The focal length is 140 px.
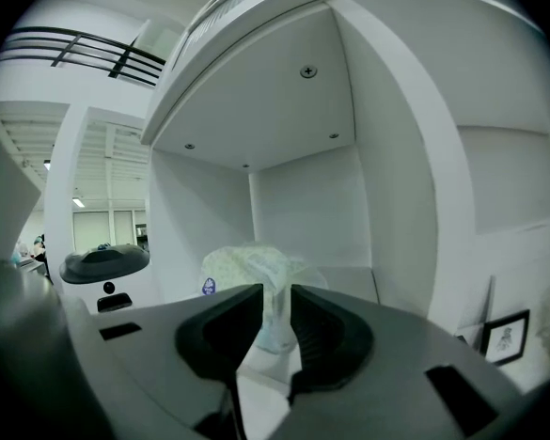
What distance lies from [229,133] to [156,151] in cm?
11.6

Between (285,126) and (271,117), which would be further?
(285,126)

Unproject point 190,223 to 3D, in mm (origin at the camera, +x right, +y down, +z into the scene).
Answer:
(-138, 6, 212)

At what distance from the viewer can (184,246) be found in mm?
201

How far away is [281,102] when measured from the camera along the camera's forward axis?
0.128 m

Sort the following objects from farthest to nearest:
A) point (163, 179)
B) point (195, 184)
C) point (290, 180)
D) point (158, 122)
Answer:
point (290, 180) > point (195, 184) > point (163, 179) > point (158, 122)

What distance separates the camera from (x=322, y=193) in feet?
0.884

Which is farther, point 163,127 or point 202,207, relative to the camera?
point 202,207

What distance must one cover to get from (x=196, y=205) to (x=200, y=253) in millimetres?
82

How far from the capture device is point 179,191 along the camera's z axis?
0.198 metres

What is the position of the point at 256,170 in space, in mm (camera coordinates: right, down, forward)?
(-46, -120, 333)

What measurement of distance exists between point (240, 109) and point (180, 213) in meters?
0.170

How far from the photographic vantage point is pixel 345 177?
0.242 meters

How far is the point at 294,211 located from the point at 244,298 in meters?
0.242

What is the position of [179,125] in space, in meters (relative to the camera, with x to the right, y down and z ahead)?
(-0.117, -0.115, 0.135)

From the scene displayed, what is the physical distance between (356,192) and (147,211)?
0.342 meters

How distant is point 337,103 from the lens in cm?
12.6

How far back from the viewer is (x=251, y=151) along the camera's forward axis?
9.31 inches

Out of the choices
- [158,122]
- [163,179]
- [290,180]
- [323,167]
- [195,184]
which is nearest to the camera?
[158,122]

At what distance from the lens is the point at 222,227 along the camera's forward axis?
269 millimetres

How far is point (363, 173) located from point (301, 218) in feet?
0.485

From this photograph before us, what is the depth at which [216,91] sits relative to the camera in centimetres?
10.1

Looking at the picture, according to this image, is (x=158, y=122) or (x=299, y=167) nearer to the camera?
(x=158, y=122)
